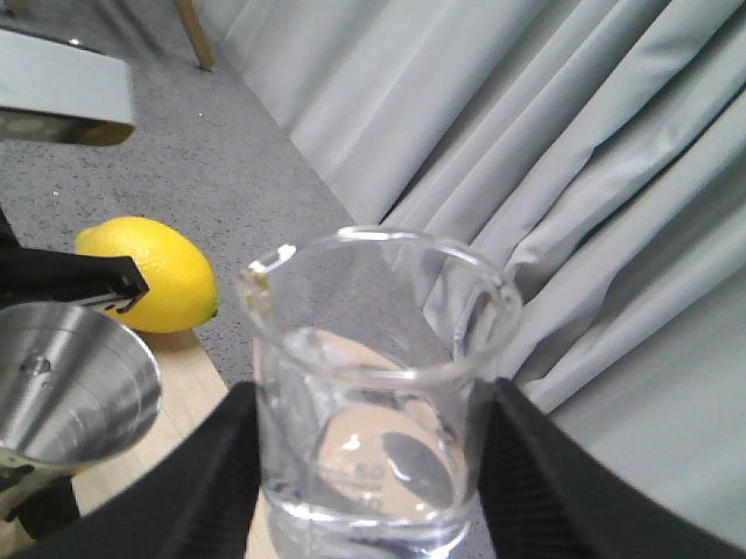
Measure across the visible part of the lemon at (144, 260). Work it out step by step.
Real size ≈ 7.6 cm
Opposite edges: (121, 216), (181, 328)
Apparent size = √((181 - 121)² + (328 - 216)²) = 127 px
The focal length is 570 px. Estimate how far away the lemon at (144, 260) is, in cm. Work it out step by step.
Depth = focal length · real size / apparent size = 570 · 7.6 / 127 = 34.1 cm
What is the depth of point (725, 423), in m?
0.515
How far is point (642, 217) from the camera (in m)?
0.511
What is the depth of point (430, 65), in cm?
64.3
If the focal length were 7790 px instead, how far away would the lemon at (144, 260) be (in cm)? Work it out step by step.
Depth = focal length · real size / apparent size = 7790 · 7.6 / 127 = 466.2 cm
